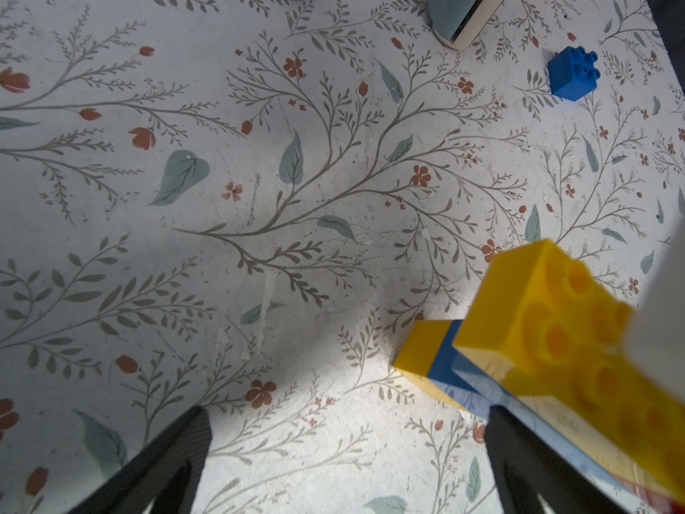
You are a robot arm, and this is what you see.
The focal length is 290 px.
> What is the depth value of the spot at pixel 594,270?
Estimated at 9.8 inches.
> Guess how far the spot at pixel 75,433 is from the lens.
Looks like 4.9 inches.
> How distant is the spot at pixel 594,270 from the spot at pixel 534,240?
They're about 2.8 inches apart.
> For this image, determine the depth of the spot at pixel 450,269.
Depth: 7.9 inches.
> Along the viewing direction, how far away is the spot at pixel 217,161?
It's roughly 6.3 inches from the lens.
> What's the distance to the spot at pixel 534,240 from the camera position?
The camera is 9.0 inches from the spot at pixel 534,240.
